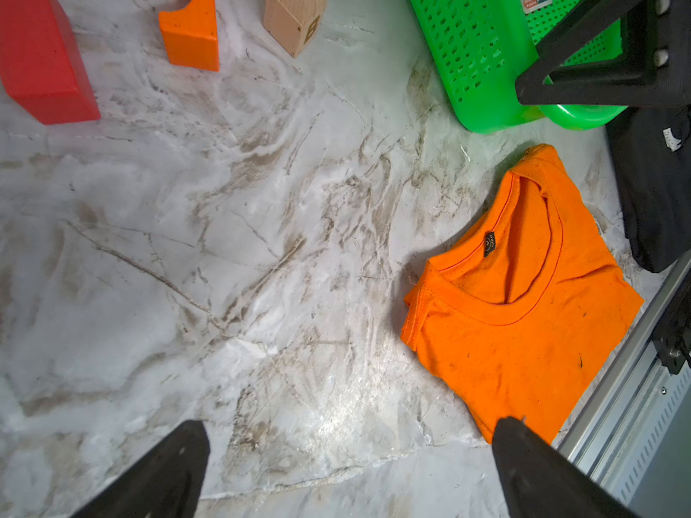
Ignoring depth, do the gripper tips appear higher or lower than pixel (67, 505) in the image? higher
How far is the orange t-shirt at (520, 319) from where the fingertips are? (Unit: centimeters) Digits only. 25
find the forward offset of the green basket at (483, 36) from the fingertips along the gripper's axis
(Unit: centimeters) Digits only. 20
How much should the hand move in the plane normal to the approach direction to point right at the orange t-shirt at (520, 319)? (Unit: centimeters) right: 16 / down: 8
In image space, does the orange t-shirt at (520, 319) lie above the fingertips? yes
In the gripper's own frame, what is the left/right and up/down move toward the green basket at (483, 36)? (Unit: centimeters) right: 9 / up: 13
